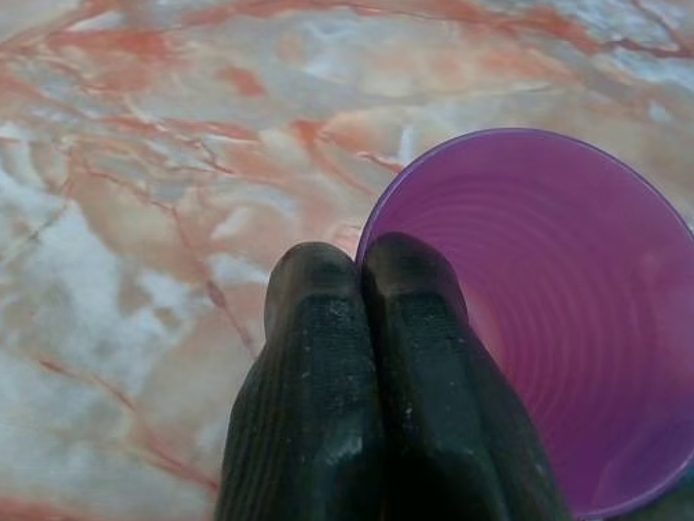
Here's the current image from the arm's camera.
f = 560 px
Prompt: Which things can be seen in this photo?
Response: Purple cup, black gripper fingers, marbled surface

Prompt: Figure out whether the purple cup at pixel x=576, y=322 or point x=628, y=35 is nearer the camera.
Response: The purple cup at pixel x=576, y=322

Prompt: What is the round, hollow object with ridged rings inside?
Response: A purple cup

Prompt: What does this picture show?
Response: Two dark gripper fingers hold the rim of a purple cup over a marbled surface with reddish veins.

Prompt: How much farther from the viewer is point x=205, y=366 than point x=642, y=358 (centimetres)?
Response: 6.2 cm

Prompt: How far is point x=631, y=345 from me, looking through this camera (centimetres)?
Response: 13.3 cm

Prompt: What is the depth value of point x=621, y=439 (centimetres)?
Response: 12.3 cm

